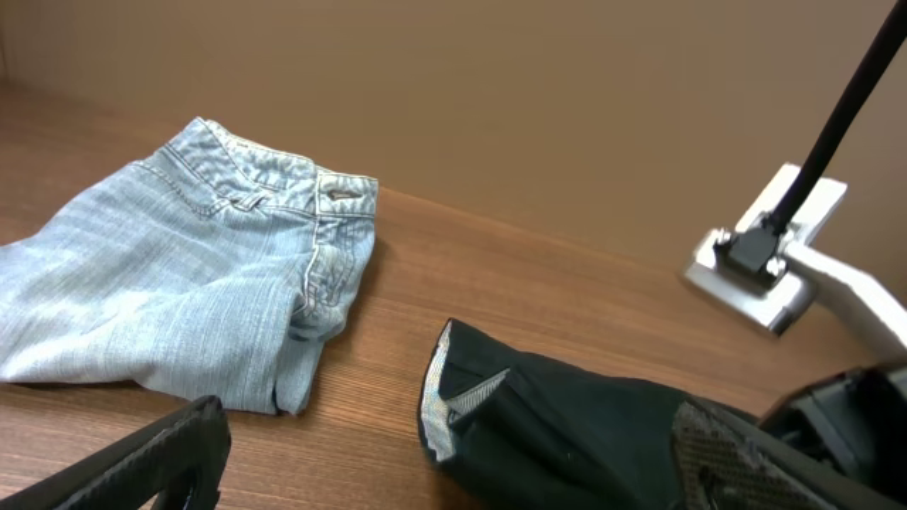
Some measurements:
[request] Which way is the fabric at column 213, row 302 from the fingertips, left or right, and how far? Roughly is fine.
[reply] Left: 14 centimeters.
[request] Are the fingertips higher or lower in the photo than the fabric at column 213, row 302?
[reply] Lower.
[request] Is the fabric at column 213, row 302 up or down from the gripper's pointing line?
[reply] Down.
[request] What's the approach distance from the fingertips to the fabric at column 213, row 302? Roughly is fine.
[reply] Around 15 centimeters.
